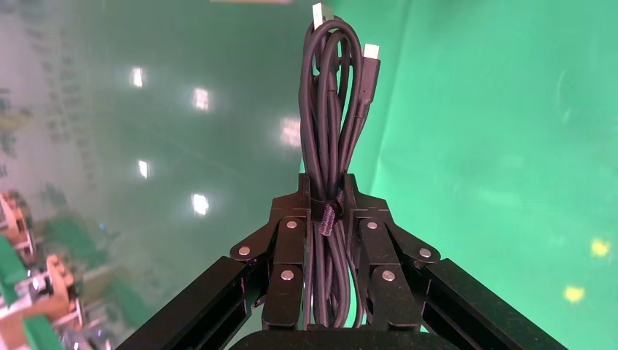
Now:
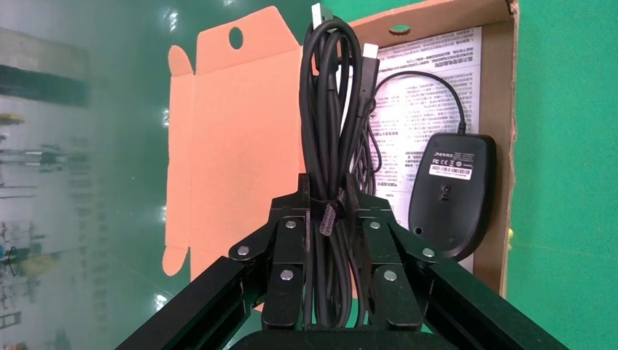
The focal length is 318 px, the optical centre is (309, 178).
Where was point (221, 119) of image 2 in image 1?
out of view
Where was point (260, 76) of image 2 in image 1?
out of view
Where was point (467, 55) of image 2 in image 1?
out of view
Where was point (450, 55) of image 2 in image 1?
out of view
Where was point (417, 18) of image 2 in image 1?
out of view
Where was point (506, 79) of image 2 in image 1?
out of view
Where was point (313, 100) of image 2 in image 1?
moved
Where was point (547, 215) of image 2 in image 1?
out of view
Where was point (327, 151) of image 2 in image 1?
moved
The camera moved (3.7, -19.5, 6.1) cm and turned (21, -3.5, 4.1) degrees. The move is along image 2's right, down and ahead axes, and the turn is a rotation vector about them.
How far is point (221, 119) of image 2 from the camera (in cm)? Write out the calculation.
Same point in image 1: out of view, so can't triangulate
Estimated depth ≈ 39.7 cm
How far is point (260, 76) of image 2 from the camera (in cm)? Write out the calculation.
Same point in image 1: out of view, so can't triangulate
Estimated depth ≈ 35.7 cm
